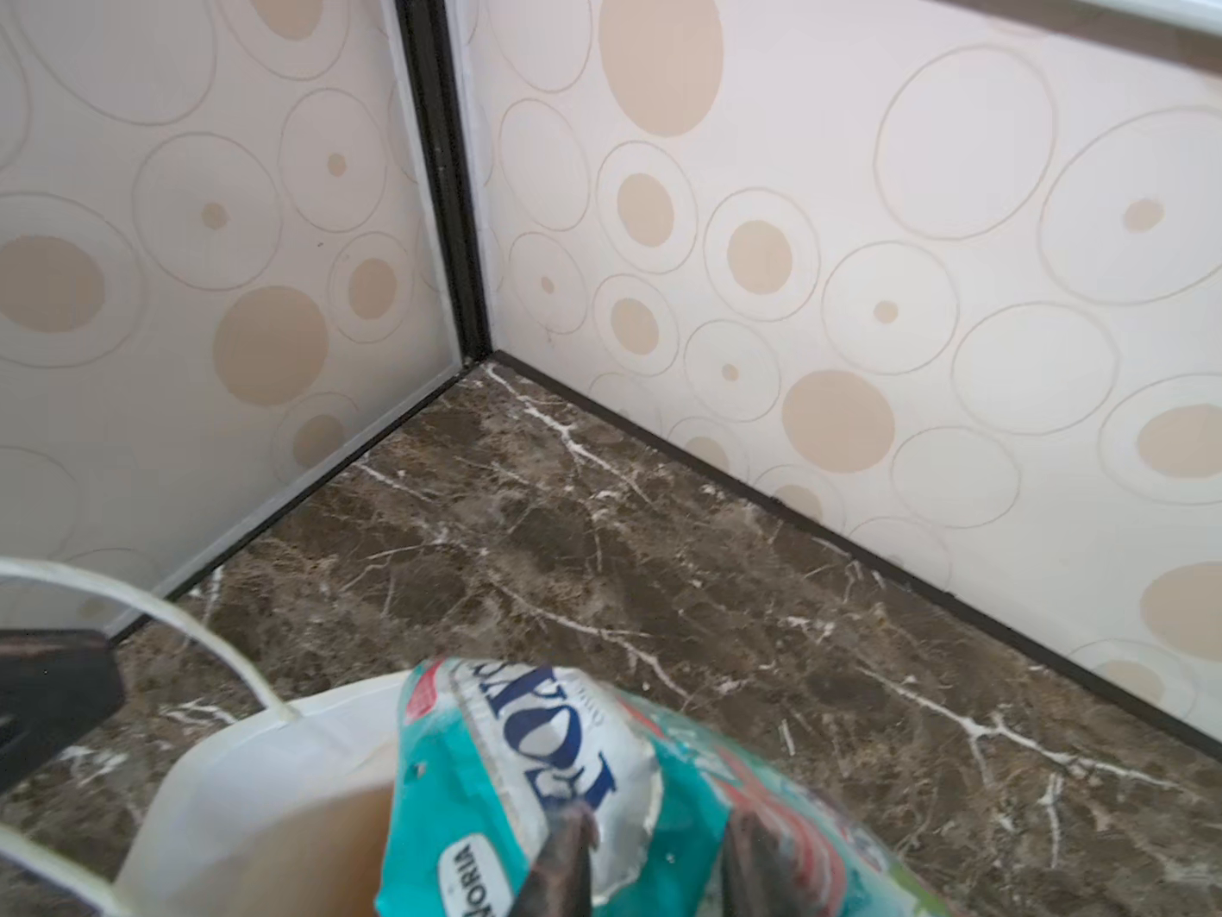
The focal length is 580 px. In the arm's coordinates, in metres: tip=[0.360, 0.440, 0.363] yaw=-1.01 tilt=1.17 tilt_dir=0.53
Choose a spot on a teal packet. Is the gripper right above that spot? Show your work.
Teal packet: pixel (664, 774)
Going straight down, the gripper lands at: (648, 843)
Gap right in the picture ~ 0.003 m
Gap up in the picture ~ 0.010 m
Picture right, in the arm's axes = (cos(yaw), sin(yaw)) = (cos(-1.01), sin(-1.01)) = (0.532, -0.847)
Picture up, in the arm's axes = (-sin(yaw), cos(yaw)) = (0.847, 0.532)
Move = gap right * picture right + gap up * picture up = 0.003 * (0.532, -0.847) + 0.010 * (0.847, 0.532) = (0.010, 0.003) m
Target = tip + move = (0.360, 0.440) + (0.010, 0.003) = (0.370, 0.443) m
Length of the move = sqrt(0.010**2 + 0.003**2) = 0.010 m
Lined up (within 0.02 m)? 0.010 < 0.02, so yes
